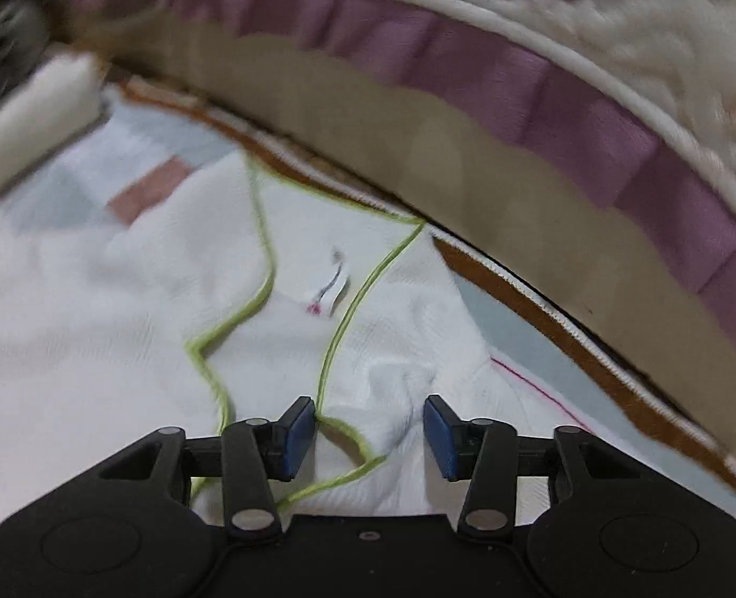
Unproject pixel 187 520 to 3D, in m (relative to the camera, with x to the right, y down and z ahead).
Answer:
(-0.029, 0.035, 0.051)

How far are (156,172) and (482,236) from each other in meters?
0.222

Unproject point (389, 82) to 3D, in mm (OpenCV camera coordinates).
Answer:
(13, -127, 207)

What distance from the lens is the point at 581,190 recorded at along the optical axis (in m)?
0.178

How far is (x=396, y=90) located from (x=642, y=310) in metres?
0.194

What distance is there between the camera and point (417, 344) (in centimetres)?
16.2

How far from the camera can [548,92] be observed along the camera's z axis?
0.155m

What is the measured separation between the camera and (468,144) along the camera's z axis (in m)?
0.206

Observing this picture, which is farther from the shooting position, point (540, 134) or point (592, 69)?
point (540, 134)

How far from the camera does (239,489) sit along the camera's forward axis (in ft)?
0.208

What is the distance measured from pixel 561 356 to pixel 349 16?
22.9cm

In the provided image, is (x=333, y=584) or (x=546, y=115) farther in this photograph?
(x=546, y=115)

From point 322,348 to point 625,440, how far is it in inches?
6.81

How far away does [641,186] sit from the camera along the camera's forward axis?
5.96 inches

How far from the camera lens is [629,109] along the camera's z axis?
13.3 centimetres

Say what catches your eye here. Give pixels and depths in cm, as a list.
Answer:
- neckline (270, 287): 18.6 cm

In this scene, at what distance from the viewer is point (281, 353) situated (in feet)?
0.560

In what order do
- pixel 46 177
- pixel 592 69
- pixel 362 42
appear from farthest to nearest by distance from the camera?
1. pixel 46 177
2. pixel 362 42
3. pixel 592 69
